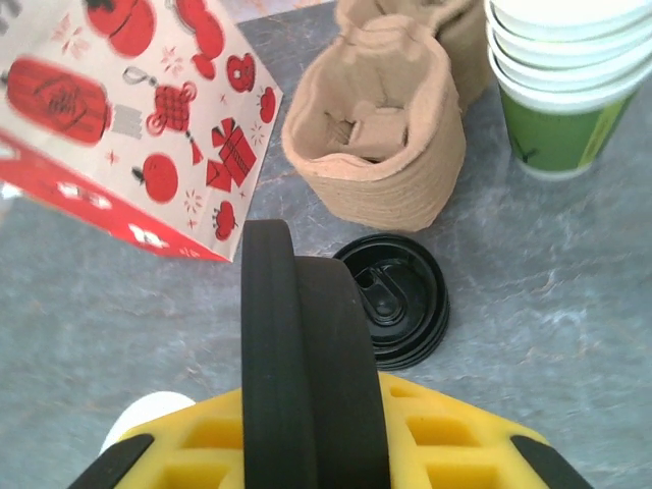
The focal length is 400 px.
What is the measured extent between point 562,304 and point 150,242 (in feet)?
1.163

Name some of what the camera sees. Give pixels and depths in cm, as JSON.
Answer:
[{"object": "round black plastic lid", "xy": [404, 304], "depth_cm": 27.5}]

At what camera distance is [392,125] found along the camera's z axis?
0.281 metres

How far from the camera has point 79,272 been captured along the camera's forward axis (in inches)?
19.12

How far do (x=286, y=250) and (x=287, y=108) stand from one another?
41.1 centimetres

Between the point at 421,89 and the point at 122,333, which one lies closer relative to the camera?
the point at 421,89

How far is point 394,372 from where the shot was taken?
0.297 metres

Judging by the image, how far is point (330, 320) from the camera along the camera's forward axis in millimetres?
64

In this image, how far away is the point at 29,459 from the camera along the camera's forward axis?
0.402m

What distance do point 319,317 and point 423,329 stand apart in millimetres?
196

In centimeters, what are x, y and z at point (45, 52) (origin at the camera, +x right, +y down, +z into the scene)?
(-17.3, -11.5, 24.0)

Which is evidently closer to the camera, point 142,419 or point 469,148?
point 469,148

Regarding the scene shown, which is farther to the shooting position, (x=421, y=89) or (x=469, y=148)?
(x=469, y=148)

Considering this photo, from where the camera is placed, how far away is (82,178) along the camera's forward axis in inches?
10.62

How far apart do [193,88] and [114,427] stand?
323 millimetres

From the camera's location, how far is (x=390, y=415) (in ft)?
0.229

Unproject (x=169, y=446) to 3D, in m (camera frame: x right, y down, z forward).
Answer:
(-0.025, 0.031, 0.060)

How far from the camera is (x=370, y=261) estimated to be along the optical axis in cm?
29.1
